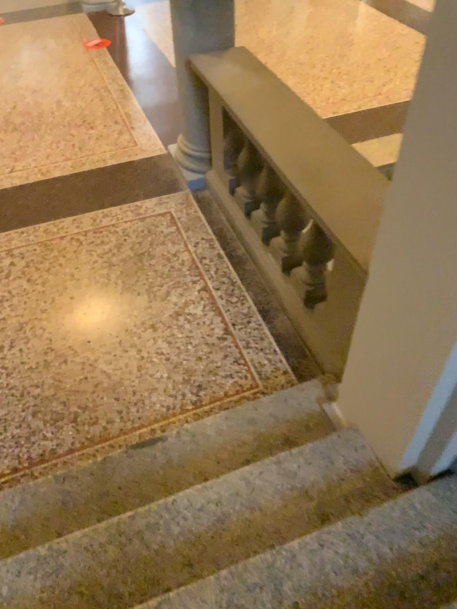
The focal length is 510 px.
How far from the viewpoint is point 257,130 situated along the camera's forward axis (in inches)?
93.7

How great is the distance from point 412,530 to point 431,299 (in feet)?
2.39

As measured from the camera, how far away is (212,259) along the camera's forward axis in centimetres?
311

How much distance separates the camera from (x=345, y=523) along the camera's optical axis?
1563mm

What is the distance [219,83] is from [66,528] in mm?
2252

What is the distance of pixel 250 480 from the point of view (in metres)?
1.80

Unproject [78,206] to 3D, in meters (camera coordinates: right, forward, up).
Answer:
(-1.03, 3.52, 0.63)

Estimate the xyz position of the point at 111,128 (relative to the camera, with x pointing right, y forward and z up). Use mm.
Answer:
(-992, 4363, 1456)

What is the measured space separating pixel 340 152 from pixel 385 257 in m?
0.96

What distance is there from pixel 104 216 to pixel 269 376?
170 cm

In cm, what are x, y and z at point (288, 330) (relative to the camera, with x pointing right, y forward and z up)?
(32, 267, -17)

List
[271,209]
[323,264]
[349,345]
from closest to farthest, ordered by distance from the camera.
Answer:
[349,345], [323,264], [271,209]

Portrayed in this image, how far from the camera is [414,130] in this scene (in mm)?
1157

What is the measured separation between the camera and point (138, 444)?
2.16 metres

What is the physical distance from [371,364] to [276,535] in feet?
2.10

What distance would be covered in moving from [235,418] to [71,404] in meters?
0.81

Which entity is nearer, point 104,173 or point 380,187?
point 380,187

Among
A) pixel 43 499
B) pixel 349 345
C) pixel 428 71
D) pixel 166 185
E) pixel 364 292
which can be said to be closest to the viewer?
pixel 428 71

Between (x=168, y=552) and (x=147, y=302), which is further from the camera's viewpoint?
(x=147, y=302)

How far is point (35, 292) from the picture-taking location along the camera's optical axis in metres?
2.96

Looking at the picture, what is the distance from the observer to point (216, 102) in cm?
308

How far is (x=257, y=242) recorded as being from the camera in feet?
9.92

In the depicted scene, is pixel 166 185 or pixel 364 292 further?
pixel 166 185
